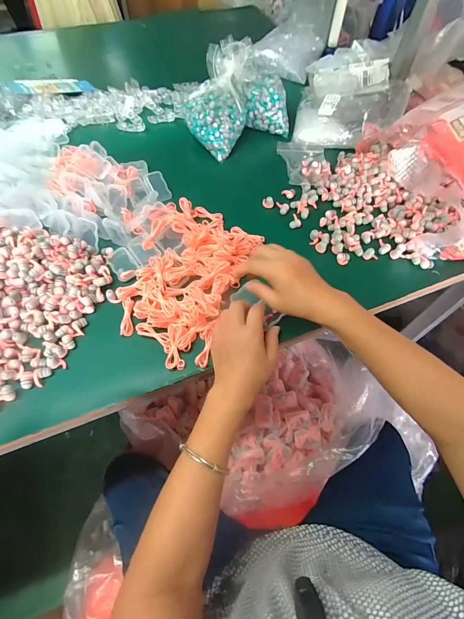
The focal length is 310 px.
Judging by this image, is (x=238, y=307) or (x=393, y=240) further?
(x=393, y=240)

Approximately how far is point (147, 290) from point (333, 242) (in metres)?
0.310

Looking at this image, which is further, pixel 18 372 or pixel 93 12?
pixel 93 12

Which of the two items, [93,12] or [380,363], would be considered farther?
[93,12]

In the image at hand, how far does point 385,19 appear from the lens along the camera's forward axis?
39.26 inches

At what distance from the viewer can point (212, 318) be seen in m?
0.434

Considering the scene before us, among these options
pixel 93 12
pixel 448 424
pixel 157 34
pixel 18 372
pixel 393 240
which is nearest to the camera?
pixel 448 424

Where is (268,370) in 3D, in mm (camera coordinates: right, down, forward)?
(45, 74, 378)

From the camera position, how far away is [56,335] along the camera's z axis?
0.412 m

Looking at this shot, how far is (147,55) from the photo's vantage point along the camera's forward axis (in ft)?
5.910

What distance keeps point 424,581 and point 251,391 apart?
22.7 cm

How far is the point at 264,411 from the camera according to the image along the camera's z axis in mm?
667

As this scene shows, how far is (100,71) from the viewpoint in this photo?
1855 mm

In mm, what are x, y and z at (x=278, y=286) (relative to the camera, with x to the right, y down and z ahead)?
(55, -28, 365)

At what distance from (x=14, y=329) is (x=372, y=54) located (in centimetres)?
96.3

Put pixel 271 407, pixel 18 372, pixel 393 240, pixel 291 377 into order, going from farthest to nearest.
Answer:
pixel 291 377 → pixel 271 407 → pixel 393 240 → pixel 18 372

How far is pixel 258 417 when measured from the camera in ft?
2.172

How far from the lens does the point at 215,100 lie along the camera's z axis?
626 mm

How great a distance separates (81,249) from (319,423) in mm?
603

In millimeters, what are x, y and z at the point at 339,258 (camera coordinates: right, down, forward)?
(174, -83, 498)

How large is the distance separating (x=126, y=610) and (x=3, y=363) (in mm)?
311

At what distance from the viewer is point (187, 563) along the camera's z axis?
0.894ft

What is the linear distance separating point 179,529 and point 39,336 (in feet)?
0.970
